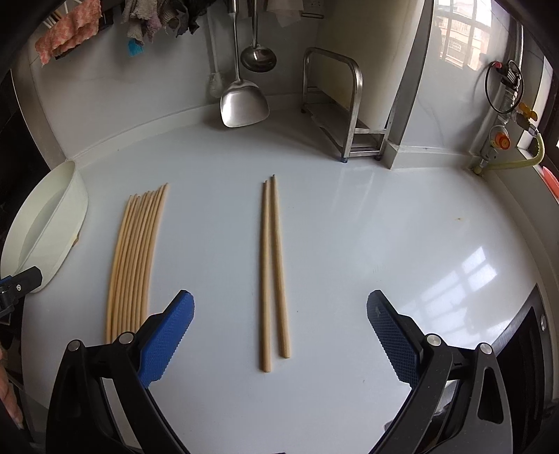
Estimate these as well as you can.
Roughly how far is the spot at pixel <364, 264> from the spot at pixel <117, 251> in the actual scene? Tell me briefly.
Roughly 12.3in in a straight line.

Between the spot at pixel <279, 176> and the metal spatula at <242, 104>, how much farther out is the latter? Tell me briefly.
1.8in behind.

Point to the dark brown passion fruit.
I can't spot any dark brown passion fruit.

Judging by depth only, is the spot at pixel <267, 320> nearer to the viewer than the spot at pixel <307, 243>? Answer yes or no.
yes

